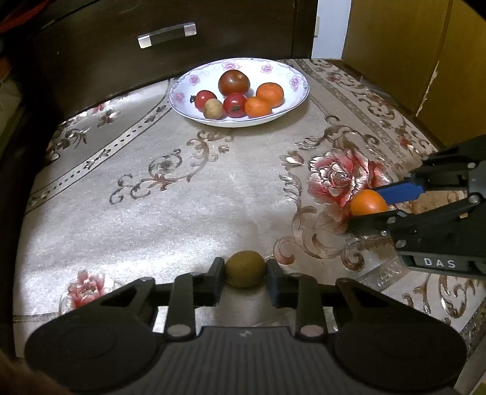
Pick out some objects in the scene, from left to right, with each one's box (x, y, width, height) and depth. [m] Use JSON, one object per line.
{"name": "white floral plate", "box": [169, 58, 140, 69], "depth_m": 0.271}
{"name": "small red tomato", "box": [190, 90, 27, 21], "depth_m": 0.251}
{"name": "small beige potato", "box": [203, 98, 21, 21], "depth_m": 0.239}
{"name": "dark red tomato", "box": [218, 70, 32, 26], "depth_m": 0.250}
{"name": "small red tomato", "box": [223, 92, 24, 26], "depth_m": 0.242}
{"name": "small beige potato", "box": [225, 251, 41, 37], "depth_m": 0.141}

